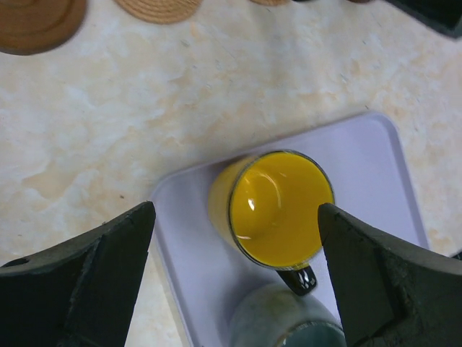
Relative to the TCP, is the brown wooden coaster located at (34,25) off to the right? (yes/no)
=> no
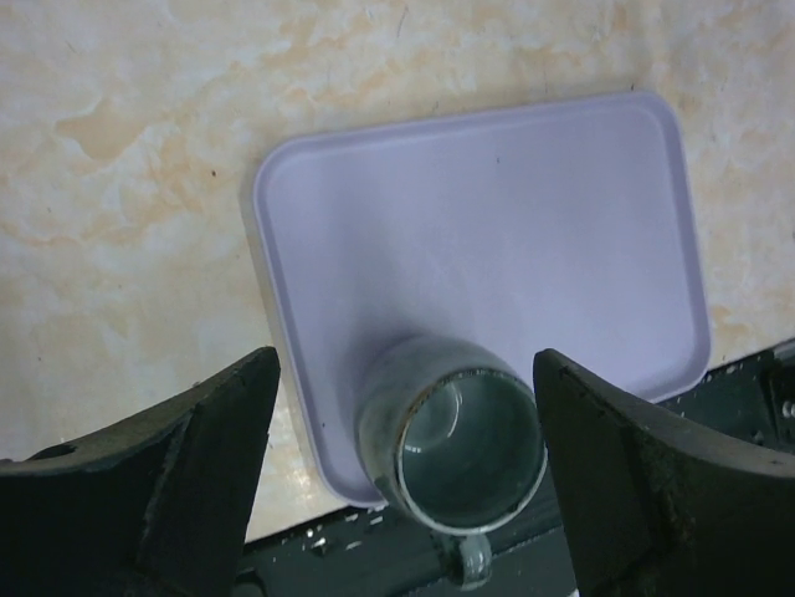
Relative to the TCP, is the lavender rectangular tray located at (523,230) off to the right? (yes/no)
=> yes
